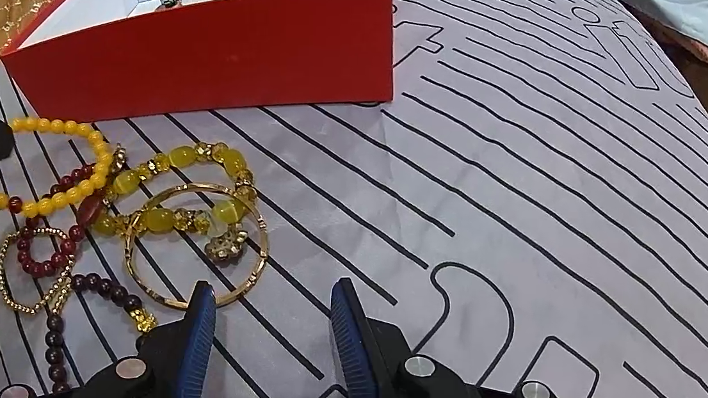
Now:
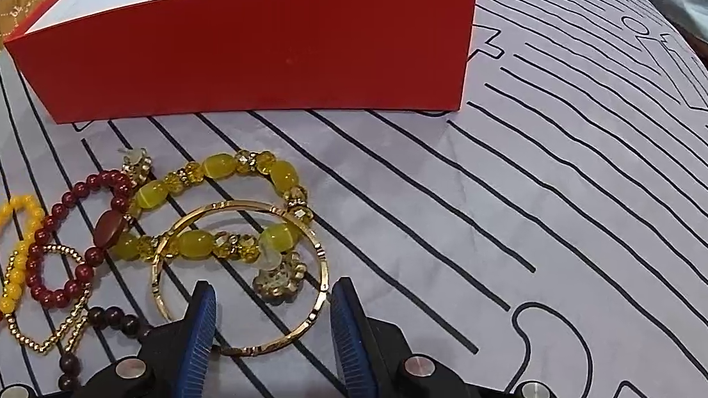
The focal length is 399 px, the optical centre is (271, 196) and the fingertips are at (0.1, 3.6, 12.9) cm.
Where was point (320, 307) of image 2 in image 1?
[261, 269]
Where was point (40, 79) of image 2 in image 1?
[32, 88]
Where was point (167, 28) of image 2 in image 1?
[144, 41]
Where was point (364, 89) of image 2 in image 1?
[308, 87]
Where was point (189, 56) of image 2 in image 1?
[156, 65]
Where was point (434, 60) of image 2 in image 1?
[365, 58]
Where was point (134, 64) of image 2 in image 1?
[111, 73]
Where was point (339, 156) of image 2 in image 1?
[282, 144]
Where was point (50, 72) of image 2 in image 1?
[40, 82]
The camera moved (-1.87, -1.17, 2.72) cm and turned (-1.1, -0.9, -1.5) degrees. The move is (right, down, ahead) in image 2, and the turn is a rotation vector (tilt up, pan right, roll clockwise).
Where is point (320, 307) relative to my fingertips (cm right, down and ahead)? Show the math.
Match in image 1: (261, 269)
Lens distortion: small
With the camera's turn undone = (261, 269) rotated by (1.1, 0.9, 1.5) degrees = (265, 261)
Shift in x = 265 - 320 = -55 px
Pixels from centre = 265 - 271 = -6 px
Depth = (focal length · move right - pixels from centre · move ahead) / shift = (399 · (-1.87) - (-6) · 2.72) / (-55) = (-746.13 - (-16.32)) / (-55) = -729.81 / (-55) = 13.3 cm
Right of the camera = (x - centre x) · depth / focal length = (320 - 271) · 13.3 / 399 = 1.6 cm
Down from the camera = (y - centre y) · depth / focal length = (307 - 196) · 13.3 / 399 = 3.7 cm
From the fingertips = (right, down, depth) - fingertips = (1.6, 3.7, 13.3) - (0.1, 3.6, 12.9) = (1.5, 0.1, 0.4) cm
If I closed now, would that point be between the fingertips? yes
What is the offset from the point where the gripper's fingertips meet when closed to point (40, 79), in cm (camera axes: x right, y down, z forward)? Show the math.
Match in image 1: (32, 88)
Lens distortion: too large to triangulate
Depth ≈ 18.6 cm
Right of the camera ≈ -12.7 cm
Down from the camera ≈ -6.5 cm
From the fingertips = (right, down, depth) - fingertips = (-12.7, -6.5, 18.6) - (0.1, 3.6, 12.9) = (-12.8, -10.1, 5.7) cm
If I closed now, would that point be between the fingertips? no
